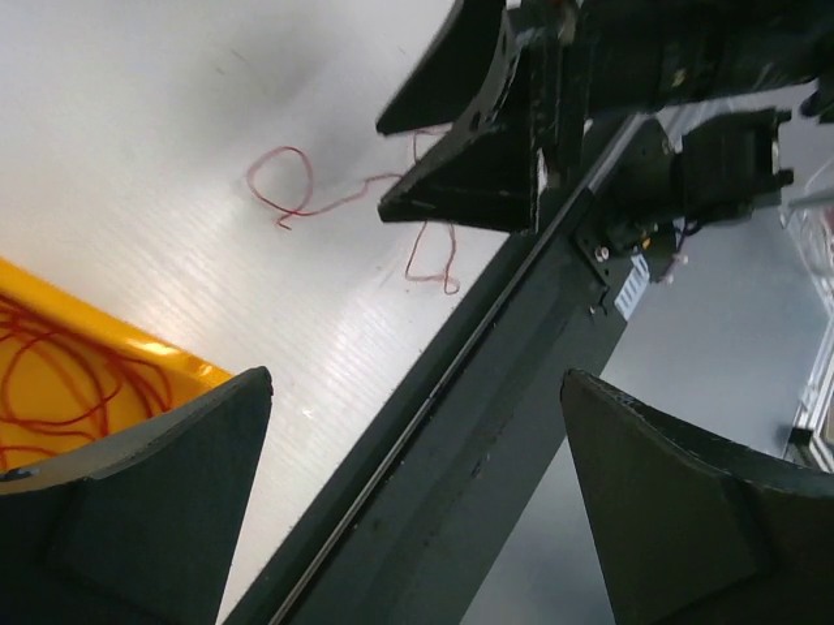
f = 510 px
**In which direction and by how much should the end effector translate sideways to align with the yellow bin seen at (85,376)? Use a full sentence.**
Laterally, the yellow bin lies away from the gripper tips by 6.9 inches left.

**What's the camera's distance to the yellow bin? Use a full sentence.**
Measured from the camera, the yellow bin is 10.5 inches away.

